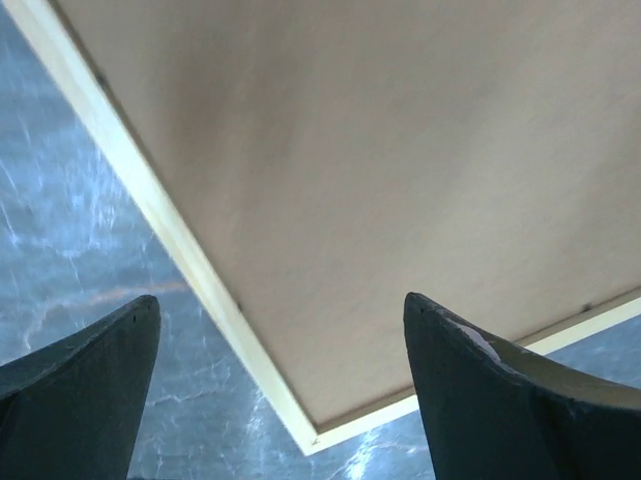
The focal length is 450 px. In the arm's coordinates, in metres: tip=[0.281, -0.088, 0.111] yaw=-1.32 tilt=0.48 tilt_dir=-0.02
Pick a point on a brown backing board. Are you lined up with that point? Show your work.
Brown backing board: pixel (454, 150)
Going straight down, the gripper lands at: (255, 210)
Gap right in the image ≈ 0.106 m
Gap up in the image ≈ 0.028 m
Image right, in the arm's axes = (cos(yaw), sin(yaw)) = (cos(-1.32), sin(-1.32)) = (0.248, -0.969)
Image up, in the arm's axes = (-sin(yaw), cos(yaw)) = (0.969, 0.248)
Move = gap right × image right + gap up × image up = 0.106 × (0.248, -0.969) + 0.028 × (0.969, 0.248) = (0.053, -0.096) m
New position = tip + move = (0.281, -0.088) + (0.053, -0.096) = (0.334, -0.184) m
Distance to move = √(0.053² + (-0.096)²) = 0.110 m
Lined up (within 0.02 m)? 0.110 ≥ 0.02, so no
